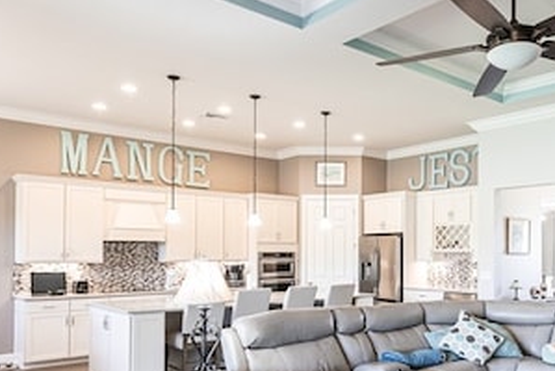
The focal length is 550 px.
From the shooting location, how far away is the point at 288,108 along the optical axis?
22.3 feet

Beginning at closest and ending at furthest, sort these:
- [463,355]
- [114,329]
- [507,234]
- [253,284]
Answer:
[463,355] → [114,329] → [507,234] → [253,284]

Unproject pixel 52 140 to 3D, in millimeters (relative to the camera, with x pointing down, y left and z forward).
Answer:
(-537, 2818, 7823)

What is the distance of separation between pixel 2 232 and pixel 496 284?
620 cm

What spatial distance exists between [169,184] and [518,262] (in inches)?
208

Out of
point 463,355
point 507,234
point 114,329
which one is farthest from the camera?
point 507,234

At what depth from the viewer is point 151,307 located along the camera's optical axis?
5.58 meters

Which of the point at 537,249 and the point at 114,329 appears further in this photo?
the point at 537,249

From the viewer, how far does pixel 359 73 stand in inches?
212

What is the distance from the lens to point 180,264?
8.44 metres

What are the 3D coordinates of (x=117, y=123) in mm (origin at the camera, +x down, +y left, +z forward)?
(-795, 2075, 8045)

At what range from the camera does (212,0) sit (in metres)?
4.01

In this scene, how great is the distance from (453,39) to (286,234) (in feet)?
16.4

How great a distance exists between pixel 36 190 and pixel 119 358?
114 inches

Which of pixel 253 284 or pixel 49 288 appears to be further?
pixel 253 284

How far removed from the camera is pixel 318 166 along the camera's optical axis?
9.23 metres

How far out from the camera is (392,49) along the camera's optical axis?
5010 millimetres

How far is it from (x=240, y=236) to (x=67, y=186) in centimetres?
256

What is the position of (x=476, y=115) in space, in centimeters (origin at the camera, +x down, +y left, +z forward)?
(-88, -253, 671)

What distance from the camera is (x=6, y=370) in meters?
6.84

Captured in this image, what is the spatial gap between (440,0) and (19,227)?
5.67m

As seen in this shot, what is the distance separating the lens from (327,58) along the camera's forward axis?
4993mm
